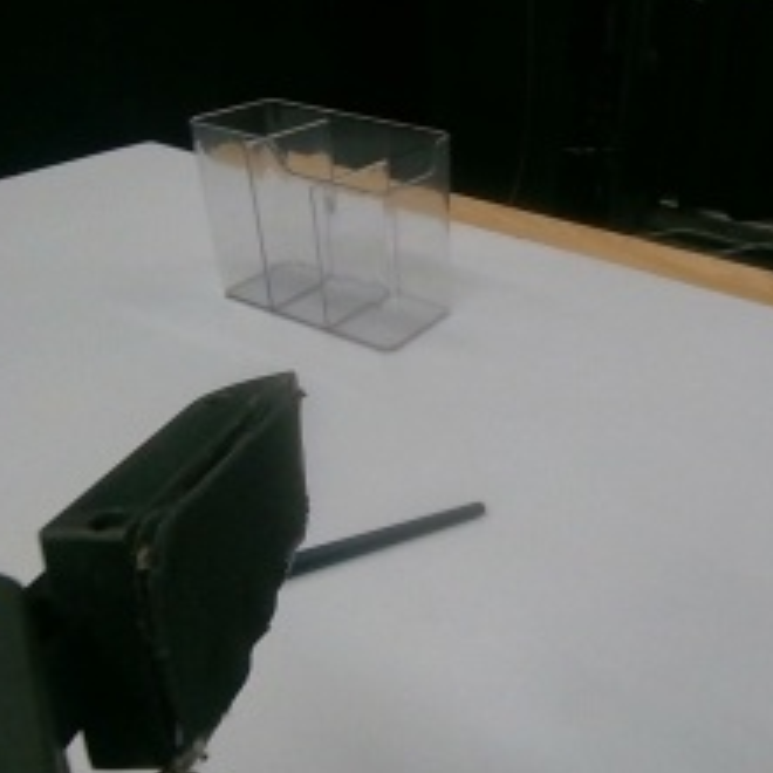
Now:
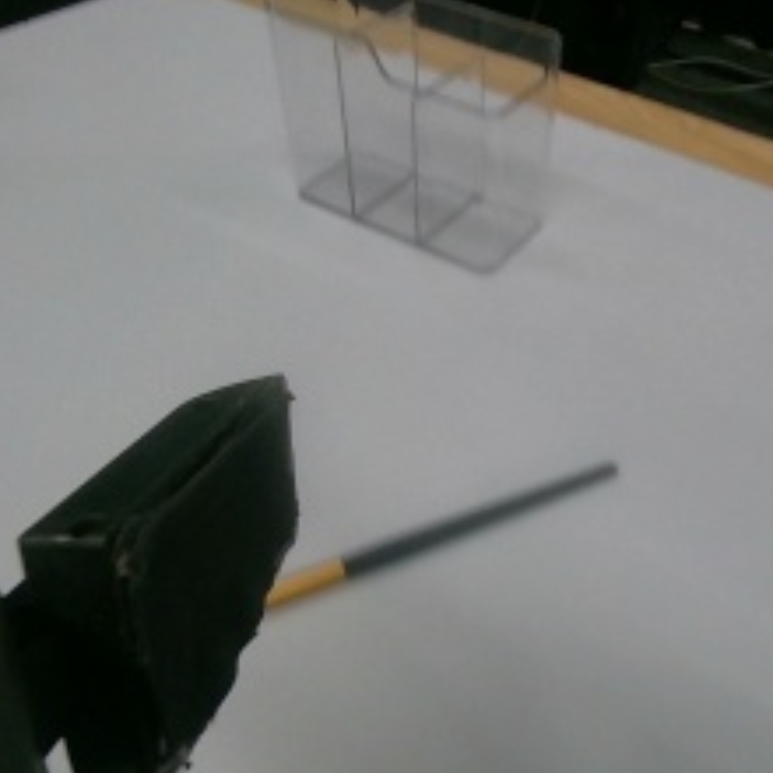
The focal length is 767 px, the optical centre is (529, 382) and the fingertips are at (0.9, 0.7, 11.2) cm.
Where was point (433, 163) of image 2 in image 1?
[344, 263]
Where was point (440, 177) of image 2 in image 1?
[353, 276]
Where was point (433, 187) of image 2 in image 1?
[346, 285]
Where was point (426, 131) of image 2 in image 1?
[337, 237]
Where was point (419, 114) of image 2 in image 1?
[328, 220]
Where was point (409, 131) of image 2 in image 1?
[318, 236]
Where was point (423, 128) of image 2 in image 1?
[333, 234]
